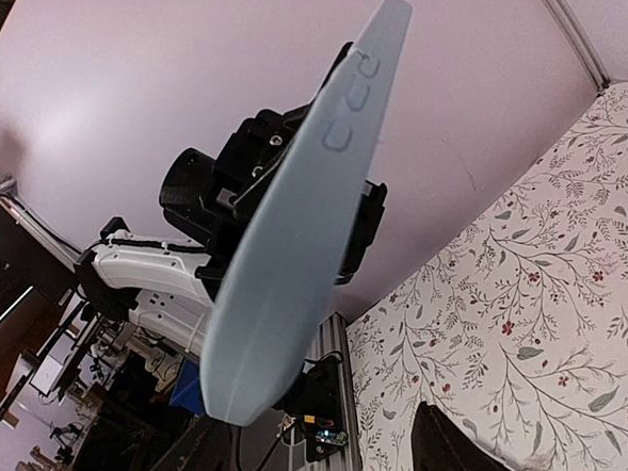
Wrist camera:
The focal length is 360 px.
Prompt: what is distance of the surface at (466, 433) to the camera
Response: 33.1cm

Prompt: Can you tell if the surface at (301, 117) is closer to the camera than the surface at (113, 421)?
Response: Yes

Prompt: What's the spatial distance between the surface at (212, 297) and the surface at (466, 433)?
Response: 30.5cm

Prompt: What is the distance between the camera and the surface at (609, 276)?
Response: 30.6cm

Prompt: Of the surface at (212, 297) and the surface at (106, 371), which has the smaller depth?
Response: The surface at (212, 297)

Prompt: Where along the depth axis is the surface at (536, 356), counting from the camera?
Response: 32.7cm

